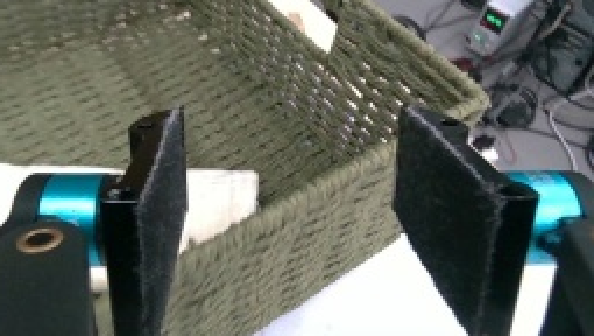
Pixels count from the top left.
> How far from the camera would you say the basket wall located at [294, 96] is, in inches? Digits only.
13.3
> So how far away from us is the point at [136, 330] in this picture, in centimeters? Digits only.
8.0
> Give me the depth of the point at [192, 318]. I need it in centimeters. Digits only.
19.0
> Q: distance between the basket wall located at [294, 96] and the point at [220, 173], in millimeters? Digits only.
92
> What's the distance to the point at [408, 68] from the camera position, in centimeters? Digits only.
24.4
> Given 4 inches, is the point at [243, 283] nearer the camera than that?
no
